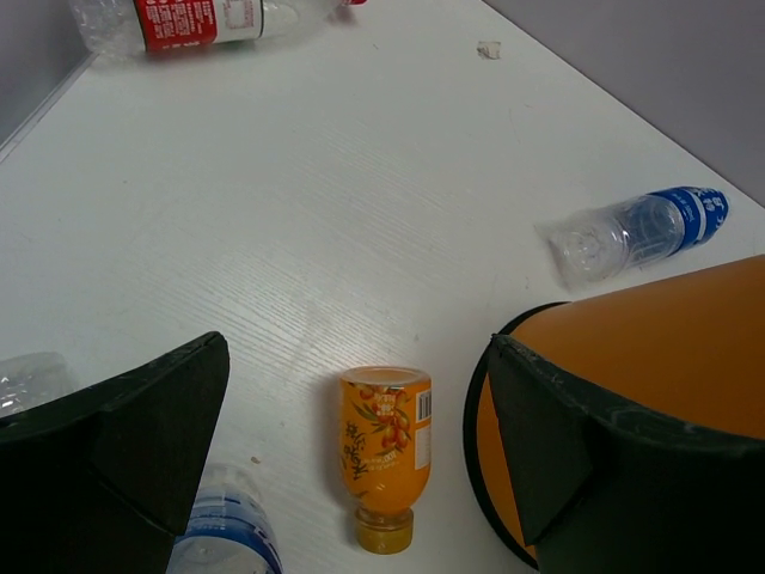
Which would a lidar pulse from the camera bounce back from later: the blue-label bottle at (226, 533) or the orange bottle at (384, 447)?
the orange bottle
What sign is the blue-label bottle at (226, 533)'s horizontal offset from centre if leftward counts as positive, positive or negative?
positive
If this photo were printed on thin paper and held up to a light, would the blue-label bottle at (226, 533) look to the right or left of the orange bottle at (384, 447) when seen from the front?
left
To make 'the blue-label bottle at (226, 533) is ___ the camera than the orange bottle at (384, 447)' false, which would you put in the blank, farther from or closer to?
farther from
